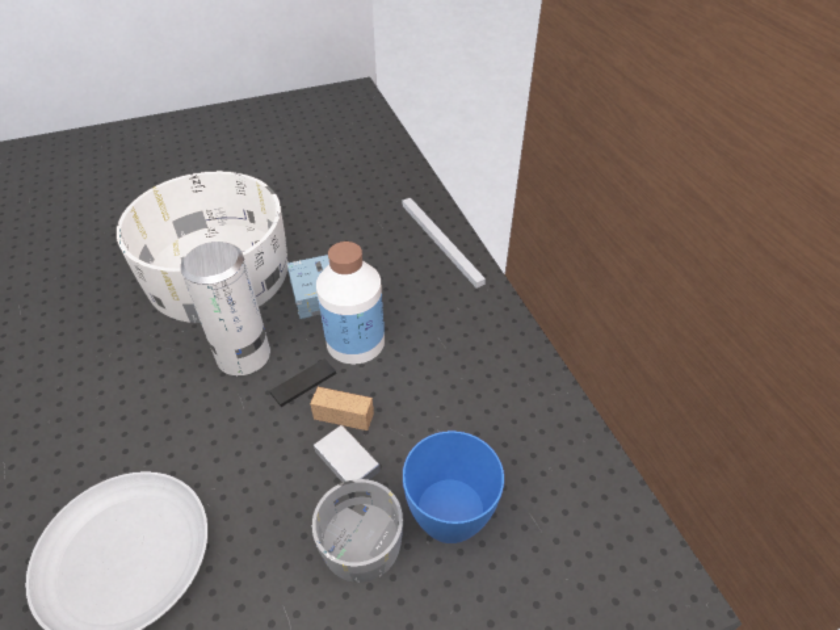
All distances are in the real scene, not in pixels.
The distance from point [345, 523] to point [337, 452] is 6.2 centimeters.
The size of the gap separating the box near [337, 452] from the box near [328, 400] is 0.7 centimeters.
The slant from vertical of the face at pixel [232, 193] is 2°.
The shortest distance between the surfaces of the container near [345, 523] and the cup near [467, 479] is 0.6 centimeters.
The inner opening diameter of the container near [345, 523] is 6.3 centimeters.
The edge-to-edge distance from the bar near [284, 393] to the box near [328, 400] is 2.0 centimeters.
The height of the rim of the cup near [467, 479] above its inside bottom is 5.8 centimeters.
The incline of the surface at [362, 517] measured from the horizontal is 0°.
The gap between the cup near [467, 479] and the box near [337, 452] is 4.0 centimeters.
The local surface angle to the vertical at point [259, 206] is 3°.
